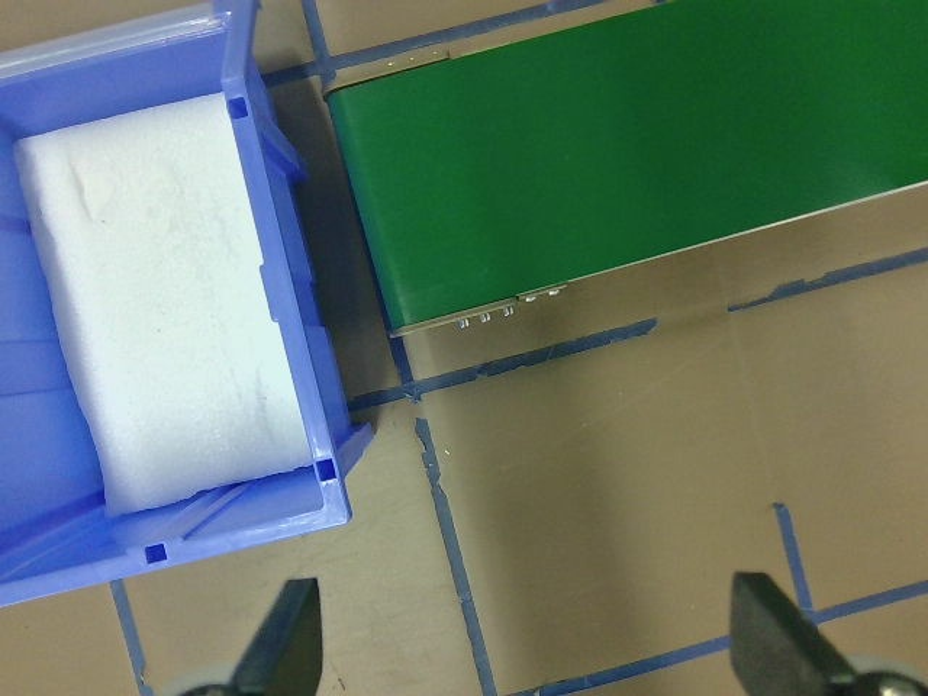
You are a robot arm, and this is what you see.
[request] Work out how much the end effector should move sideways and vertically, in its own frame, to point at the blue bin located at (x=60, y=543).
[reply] left: 257 millimeters, then down: 83 millimeters
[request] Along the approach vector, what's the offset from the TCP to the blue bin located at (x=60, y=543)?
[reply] 233 millimeters
